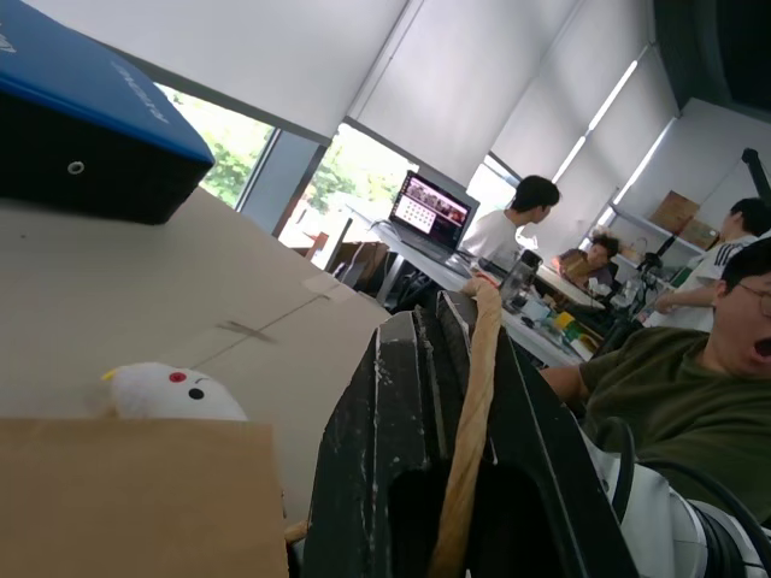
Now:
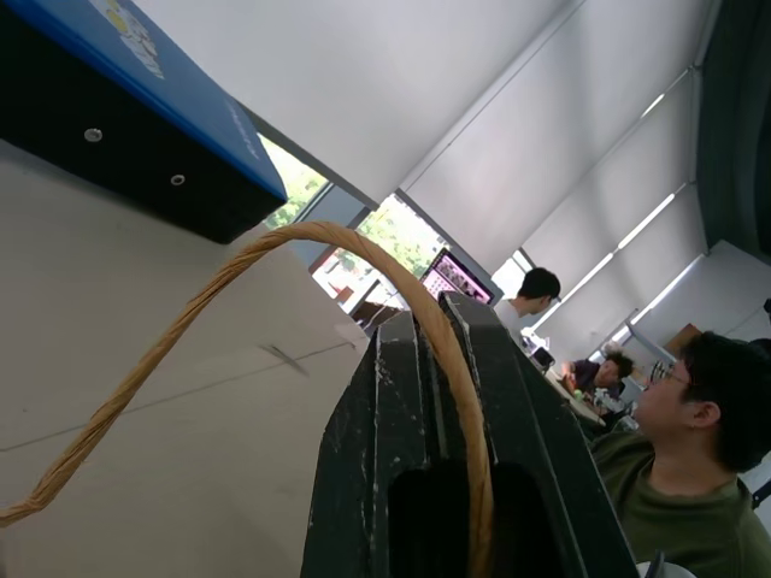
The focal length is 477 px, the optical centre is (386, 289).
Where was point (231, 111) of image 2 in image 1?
[123, 74]
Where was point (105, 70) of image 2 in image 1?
out of view
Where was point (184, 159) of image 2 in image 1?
[75, 143]
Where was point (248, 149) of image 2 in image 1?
[153, 114]
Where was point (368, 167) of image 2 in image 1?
[310, 103]
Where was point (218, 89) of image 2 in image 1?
[101, 51]
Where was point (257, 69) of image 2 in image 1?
[155, 18]
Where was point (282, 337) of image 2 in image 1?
[242, 309]
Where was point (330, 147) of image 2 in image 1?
[263, 89]
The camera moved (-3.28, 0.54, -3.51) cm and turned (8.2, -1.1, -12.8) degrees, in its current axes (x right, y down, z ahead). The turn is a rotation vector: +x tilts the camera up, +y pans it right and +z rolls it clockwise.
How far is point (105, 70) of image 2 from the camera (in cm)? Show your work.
Same point in image 1: out of view, so can't triangulate
Depth by eye ≈ 34.8 cm
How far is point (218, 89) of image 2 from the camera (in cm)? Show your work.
Same point in image 1: (101, 51)
Lens distortion: small
Corrected for the turn = (101, 51) rotated by (-8.2, 1.1, 12.8) degrees = (179, 82)
Parallax in x = 179 − 218 = -39 px
Pixels from centre = 179 − 386 = -207 px
Depth = (focal length × move right − pixels from centre × move ahead) ÷ parallax = (477 × (-3.28) − (-207) × (-3.51)) ÷ (-39) = (-1564.56 − 726.57) ÷ (-39) = -2291.13 ÷ (-39) = 58.7 cm
